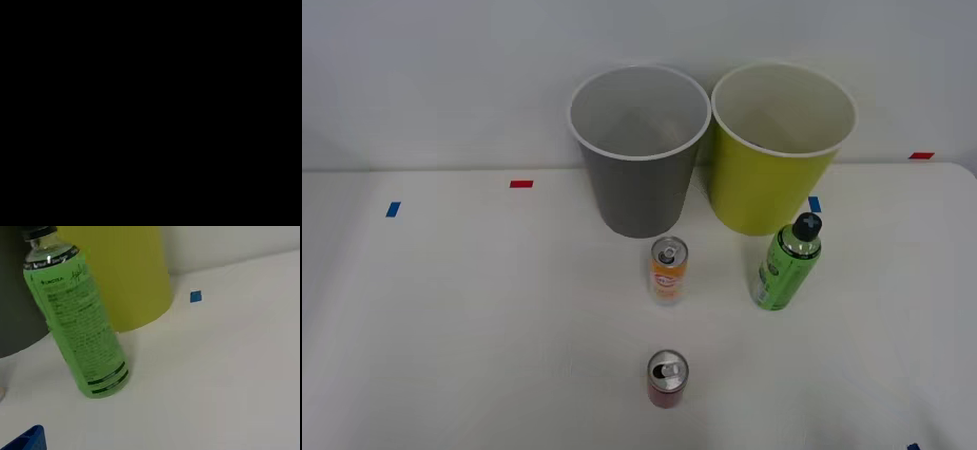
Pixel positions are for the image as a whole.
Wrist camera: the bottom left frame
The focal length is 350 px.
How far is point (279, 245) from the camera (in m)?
0.634
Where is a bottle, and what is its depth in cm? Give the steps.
Location: (74, 313)
Edges: (43, 316), (99, 288)
Span in pixels = sqrt((99 - 43)**2 + (316 - 288)**2) = 63 px
Real span ~ 6.2 cm
Depth = focal length * real span / span in pixels = 350 * 6.2 / 63 = 34.4 cm
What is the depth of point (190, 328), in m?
0.484
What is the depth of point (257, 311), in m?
0.481
